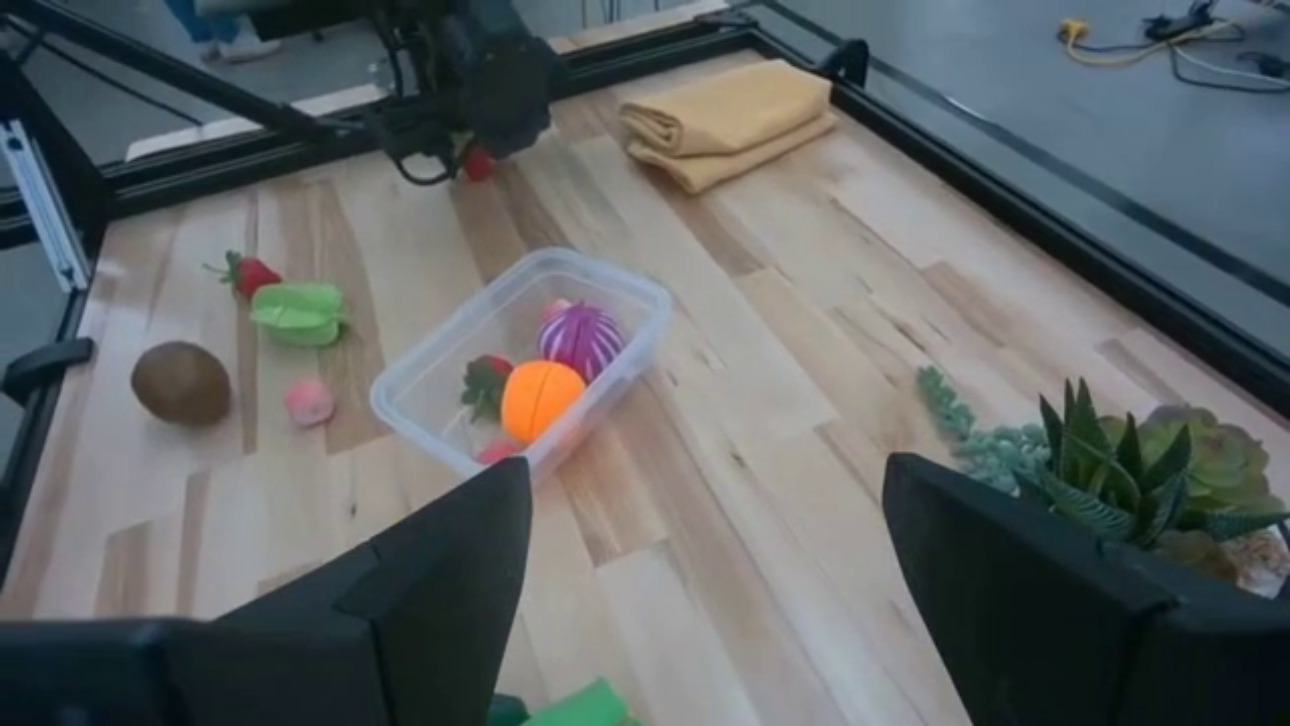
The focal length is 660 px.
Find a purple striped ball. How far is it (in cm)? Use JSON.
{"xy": [579, 339], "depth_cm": 41.3}
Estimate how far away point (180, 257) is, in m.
0.592
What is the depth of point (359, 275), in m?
0.552
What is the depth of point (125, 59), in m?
0.568
